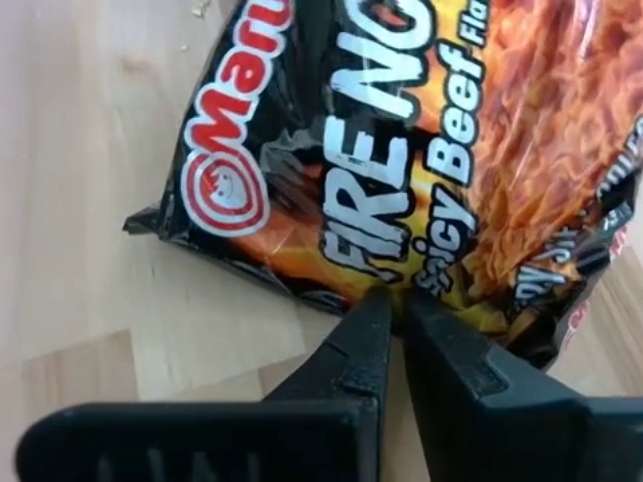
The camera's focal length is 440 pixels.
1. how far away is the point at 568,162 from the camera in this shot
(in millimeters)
84 millimeters
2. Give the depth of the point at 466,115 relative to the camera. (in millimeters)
84 millimeters
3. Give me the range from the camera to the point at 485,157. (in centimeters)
8.5 centimeters
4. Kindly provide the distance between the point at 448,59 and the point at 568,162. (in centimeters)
3.2 centimeters
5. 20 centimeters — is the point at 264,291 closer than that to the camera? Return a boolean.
true
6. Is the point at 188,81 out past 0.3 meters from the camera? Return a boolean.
false
